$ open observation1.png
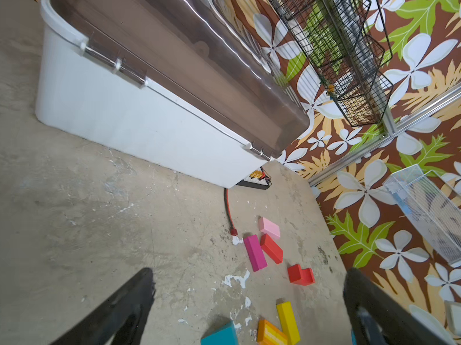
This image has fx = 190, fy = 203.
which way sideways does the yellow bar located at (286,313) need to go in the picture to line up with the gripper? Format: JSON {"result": "left"}
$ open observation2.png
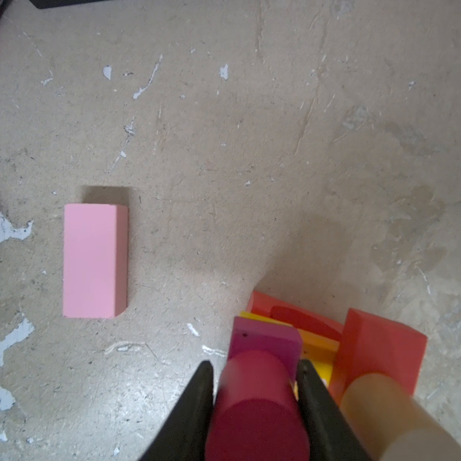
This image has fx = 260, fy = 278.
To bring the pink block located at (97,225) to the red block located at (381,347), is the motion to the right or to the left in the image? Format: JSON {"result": "right"}
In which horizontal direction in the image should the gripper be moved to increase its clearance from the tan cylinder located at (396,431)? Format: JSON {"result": "left"}
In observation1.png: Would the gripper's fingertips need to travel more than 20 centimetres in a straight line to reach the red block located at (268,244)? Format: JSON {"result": true}
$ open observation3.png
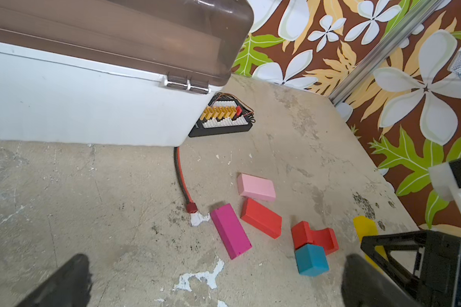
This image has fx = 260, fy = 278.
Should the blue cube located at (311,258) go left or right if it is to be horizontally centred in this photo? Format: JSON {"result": "left"}
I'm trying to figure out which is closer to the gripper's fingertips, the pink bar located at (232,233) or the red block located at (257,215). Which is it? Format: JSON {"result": "pink bar"}
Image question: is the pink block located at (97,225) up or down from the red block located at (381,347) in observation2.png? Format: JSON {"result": "up"}
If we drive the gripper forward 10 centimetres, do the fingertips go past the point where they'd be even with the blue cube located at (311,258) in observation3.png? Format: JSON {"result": false}
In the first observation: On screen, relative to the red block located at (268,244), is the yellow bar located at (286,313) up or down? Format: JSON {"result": "down"}
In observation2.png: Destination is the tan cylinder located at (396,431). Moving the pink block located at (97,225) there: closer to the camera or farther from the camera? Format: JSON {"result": "closer"}
